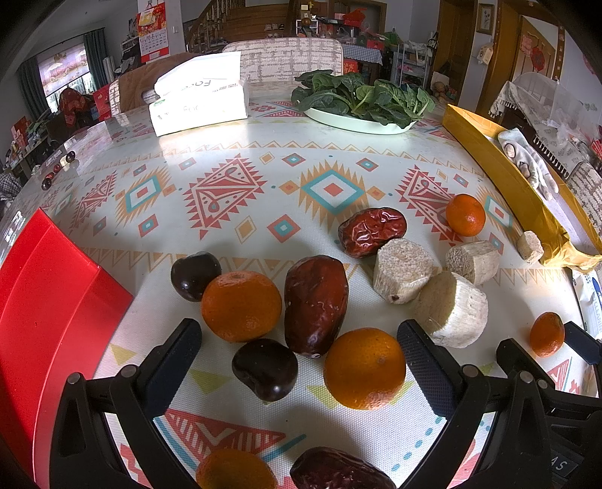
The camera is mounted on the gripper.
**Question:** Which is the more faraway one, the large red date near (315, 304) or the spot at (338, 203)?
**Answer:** the spot at (338, 203)

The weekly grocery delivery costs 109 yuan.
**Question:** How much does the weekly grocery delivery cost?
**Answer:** It costs 109 yuan.

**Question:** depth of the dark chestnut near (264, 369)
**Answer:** approximately 8.1 cm

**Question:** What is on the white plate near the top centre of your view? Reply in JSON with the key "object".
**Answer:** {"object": "leafy greens"}

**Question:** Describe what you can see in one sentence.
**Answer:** Black gripper fingers reach over a table with a patterned cloth, where oranges, dates, dark chestnut-like items and pale cut chunks are spread out, with a plate of leafy greens and a tissue box further back in a home interior.

